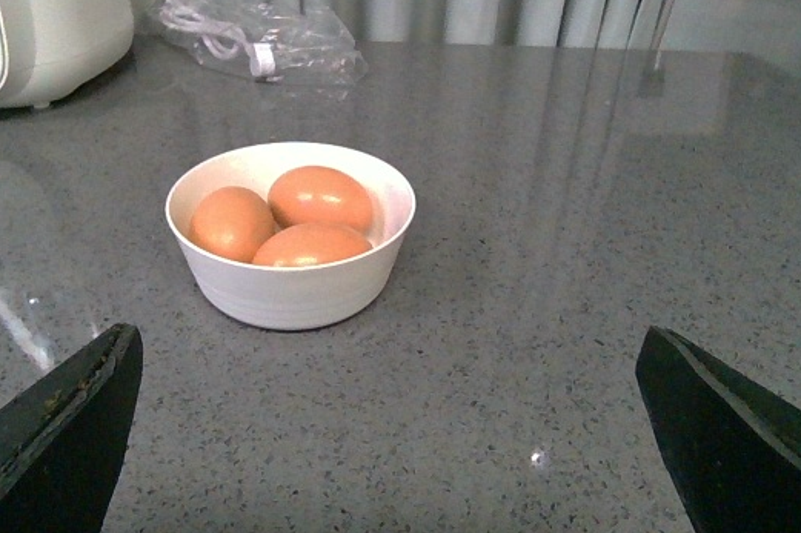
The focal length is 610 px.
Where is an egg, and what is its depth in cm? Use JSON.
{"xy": [306, 192], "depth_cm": 31.6}
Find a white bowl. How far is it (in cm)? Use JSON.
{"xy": [306, 298], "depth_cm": 25.8}
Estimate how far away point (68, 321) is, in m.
0.285
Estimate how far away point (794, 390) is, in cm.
25.4
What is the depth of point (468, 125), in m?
0.496
